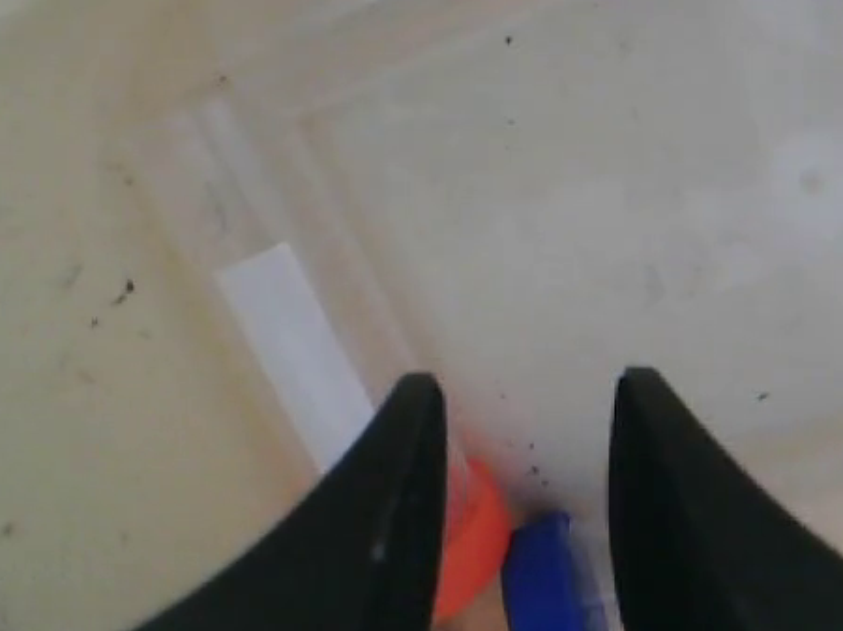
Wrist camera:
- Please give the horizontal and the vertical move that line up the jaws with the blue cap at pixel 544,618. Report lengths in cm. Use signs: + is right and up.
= [0.3, -5.9]
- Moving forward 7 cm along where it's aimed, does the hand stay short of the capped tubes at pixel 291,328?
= no
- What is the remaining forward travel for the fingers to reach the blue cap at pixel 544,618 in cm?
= 3.0
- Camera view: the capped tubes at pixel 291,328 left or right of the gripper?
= left
